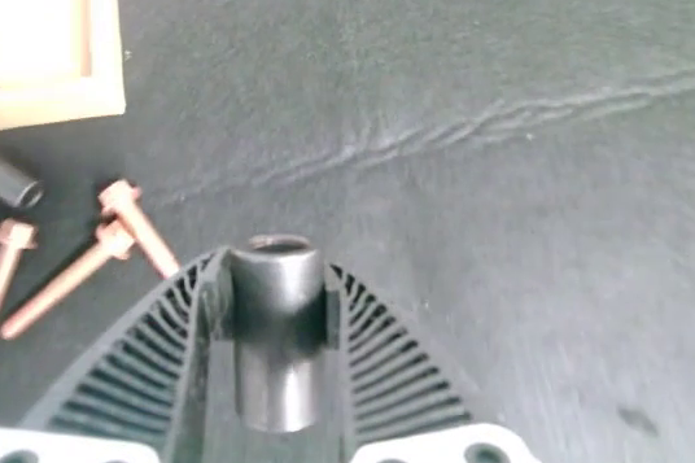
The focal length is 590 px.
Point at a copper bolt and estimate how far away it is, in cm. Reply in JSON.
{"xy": [116, 241], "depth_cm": 28.8}
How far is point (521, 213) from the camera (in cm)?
29.3
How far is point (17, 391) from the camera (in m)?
0.29
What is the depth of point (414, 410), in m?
0.09
